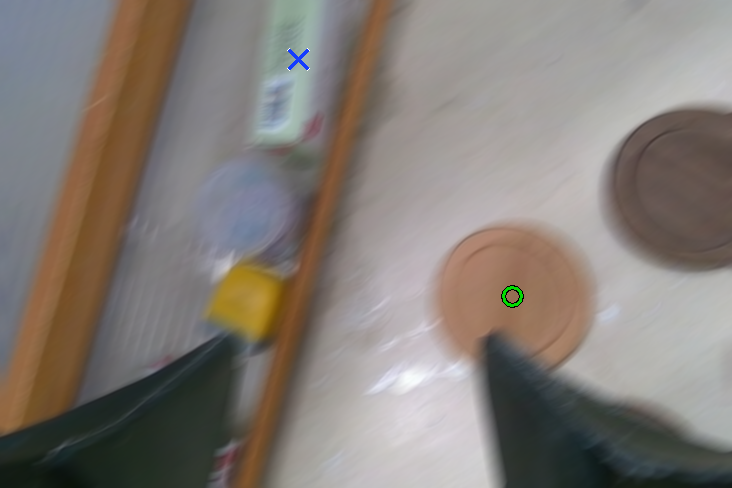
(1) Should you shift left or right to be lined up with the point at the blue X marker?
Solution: Confirmed: left.
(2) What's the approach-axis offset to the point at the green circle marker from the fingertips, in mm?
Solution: 106 mm in the pointing direction.
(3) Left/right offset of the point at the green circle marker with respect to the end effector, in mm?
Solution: 82 mm right.
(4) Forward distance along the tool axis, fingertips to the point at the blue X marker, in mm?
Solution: 212 mm along the approach axis.
